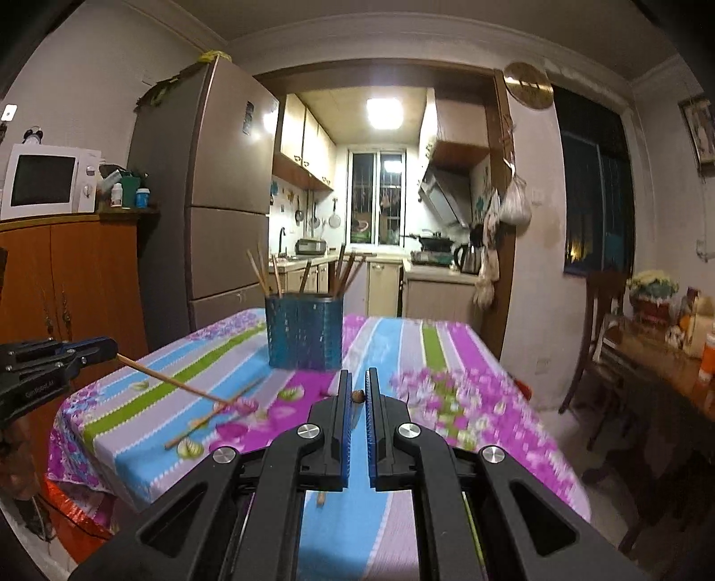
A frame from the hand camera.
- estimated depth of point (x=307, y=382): 0.466 m
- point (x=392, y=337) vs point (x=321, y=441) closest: Point (x=321, y=441)
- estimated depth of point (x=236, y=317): 0.852 m
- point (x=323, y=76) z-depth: 1.330 m
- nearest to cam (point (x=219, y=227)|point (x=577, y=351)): Point (x=219, y=227)
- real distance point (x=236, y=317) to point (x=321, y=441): 0.867 m
